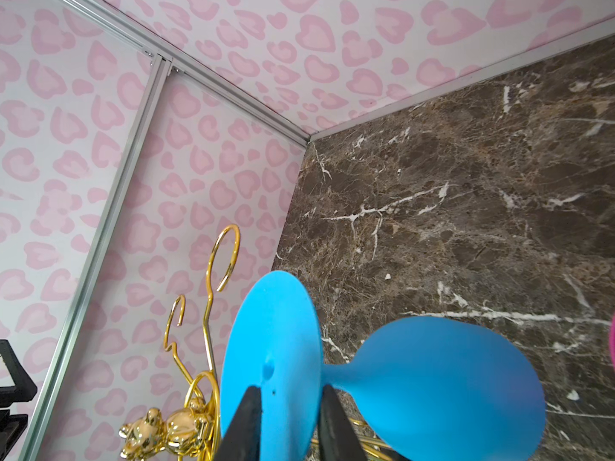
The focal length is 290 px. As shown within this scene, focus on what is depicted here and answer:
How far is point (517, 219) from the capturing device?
34.6 cm

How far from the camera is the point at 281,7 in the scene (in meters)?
0.462

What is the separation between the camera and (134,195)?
24.65 inches

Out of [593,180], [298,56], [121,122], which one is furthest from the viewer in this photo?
[121,122]

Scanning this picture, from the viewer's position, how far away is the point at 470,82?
45.0cm

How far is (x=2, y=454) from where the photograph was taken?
0.877 ft

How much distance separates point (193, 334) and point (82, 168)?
441mm

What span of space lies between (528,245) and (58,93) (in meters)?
0.812

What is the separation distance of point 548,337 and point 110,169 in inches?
30.06

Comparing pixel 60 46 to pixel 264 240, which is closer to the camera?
pixel 60 46

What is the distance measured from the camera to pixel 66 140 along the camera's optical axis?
21.71 inches

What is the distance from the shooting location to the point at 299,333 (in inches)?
3.93

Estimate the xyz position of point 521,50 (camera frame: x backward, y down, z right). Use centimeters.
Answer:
(-41.9, -23.0, 29.0)

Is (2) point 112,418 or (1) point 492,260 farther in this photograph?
(2) point 112,418

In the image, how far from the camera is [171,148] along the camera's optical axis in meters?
0.664

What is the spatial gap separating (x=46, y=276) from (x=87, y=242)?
9.6cm

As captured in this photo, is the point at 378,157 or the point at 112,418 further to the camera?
the point at 112,418

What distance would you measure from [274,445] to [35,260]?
693 millimetres

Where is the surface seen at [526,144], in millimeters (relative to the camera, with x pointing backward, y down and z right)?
(-362, -95, 259)

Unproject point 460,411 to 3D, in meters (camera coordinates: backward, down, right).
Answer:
(-0.141, 0.081, 0.073)

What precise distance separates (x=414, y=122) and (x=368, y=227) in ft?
0.613

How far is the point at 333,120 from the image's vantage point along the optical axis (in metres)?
0.728

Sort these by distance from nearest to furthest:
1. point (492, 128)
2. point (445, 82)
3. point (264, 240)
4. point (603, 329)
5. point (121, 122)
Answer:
point (603, 329) → point (492, 128) → point (445, 82) → point (121, 122) → point (264, 240)
